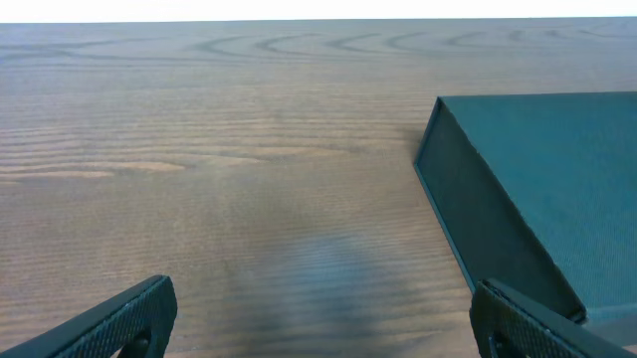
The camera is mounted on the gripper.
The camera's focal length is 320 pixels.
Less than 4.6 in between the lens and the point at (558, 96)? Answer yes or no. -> no
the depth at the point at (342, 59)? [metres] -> The depth is 0.470 m.
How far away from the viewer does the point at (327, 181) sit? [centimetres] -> The depth is 30.3 cm.
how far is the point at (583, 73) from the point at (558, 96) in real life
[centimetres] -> Around 31.3 cm, point to point.
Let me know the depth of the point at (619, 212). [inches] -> That's 7.4 in.
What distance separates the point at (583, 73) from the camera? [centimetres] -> About 49.3 cm.
